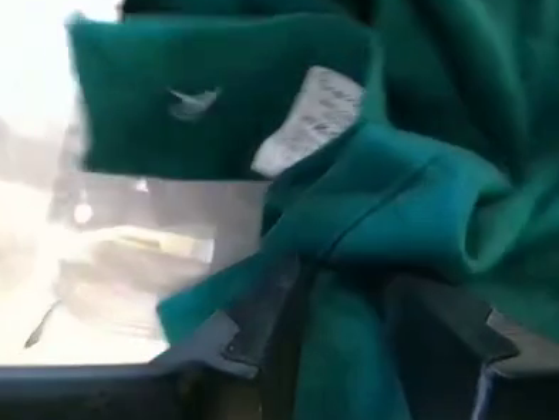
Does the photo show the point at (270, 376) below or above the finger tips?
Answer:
below
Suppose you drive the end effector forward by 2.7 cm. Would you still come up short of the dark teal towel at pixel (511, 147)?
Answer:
no
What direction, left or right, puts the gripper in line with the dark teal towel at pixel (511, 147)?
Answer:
right
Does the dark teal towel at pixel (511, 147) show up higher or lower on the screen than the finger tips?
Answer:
higher
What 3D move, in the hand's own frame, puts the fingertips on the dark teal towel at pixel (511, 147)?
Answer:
right 4.1 cm / up 2.6 cm / forward 1.5 cm
